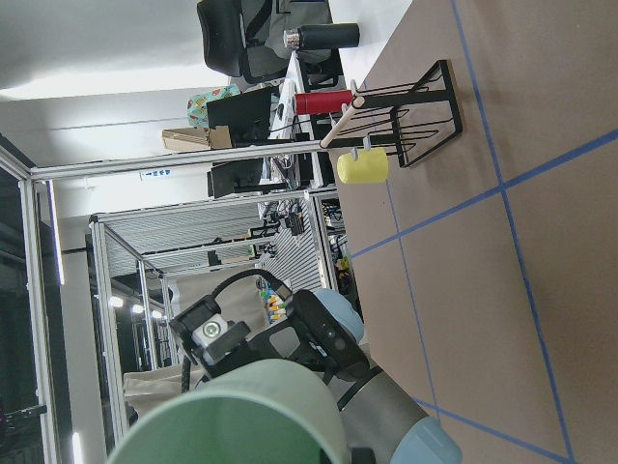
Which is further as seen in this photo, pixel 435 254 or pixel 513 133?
pixel 435 254

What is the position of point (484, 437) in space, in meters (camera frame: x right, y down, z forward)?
(0.326, 0.386, 0.829)

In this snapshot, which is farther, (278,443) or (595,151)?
(595,151)

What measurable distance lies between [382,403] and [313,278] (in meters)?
1.80

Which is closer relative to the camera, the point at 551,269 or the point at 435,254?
the point at 551,269

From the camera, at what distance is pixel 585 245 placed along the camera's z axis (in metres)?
0.54

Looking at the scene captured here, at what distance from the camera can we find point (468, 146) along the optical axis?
0.73m

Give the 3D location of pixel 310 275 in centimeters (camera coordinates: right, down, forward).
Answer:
(0.6, 23.0, 224.2)

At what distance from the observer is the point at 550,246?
594 millimetres

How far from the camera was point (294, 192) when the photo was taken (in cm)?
217.8

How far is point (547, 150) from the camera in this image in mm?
573

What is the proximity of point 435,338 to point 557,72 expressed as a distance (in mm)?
602

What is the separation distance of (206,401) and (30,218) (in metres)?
1.38

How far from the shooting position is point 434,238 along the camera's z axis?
0.90m

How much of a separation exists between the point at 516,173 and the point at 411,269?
0.43 meters

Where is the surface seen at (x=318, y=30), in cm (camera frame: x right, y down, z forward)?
(2.7, -60.5, 134.9)

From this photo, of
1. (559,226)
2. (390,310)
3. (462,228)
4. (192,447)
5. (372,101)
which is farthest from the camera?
(390,310)

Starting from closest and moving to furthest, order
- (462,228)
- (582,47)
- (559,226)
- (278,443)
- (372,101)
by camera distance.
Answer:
1. (278,443)
2. (582,47)
3. (559,226)
4. (372,101)
5. (462,228)

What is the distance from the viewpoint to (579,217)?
1.768 ft

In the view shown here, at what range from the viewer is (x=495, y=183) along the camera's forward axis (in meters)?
0.68

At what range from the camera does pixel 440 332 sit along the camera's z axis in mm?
934

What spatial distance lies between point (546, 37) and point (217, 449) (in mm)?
582

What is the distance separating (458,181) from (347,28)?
2.638 ft
